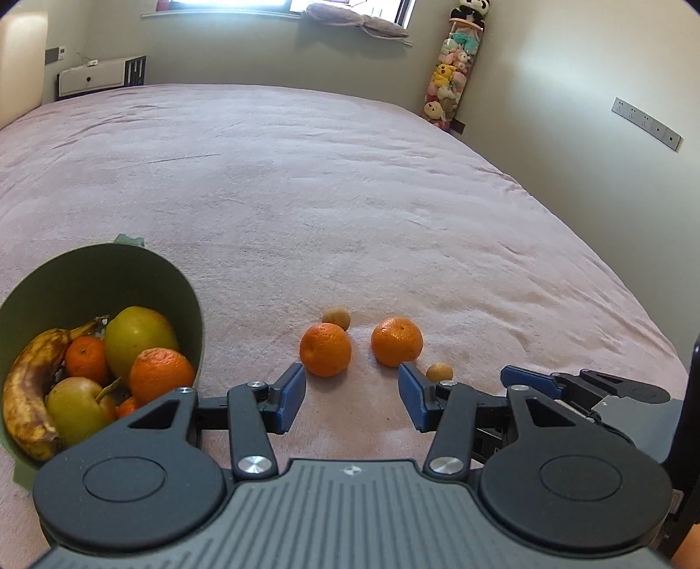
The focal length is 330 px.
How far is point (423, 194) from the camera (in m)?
0.606
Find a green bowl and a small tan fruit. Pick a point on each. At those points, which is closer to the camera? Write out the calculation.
Green bowl: at (86, 283), depth ≈ 21.5 cm
Small tan fruit: at (339, 317), depth ≈ 29.8 cm
Compare the depths: 21.5 < 29.8
Closer: green bowl
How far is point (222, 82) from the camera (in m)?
1.639
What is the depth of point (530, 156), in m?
1.599
